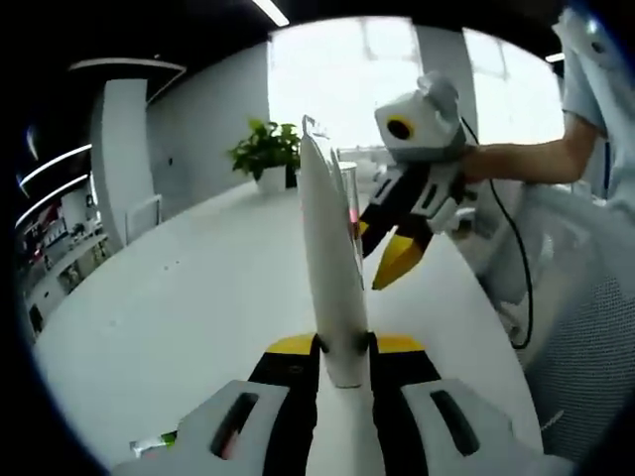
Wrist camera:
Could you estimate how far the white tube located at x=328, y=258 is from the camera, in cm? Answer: about 9 cm
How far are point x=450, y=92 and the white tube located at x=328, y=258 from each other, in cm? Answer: about 19 cm
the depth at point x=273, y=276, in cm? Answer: about 32 cm
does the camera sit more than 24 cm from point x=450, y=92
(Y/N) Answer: N
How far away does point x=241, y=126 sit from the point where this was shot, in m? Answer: about 2.05 m
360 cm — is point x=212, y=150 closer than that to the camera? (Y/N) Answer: Y
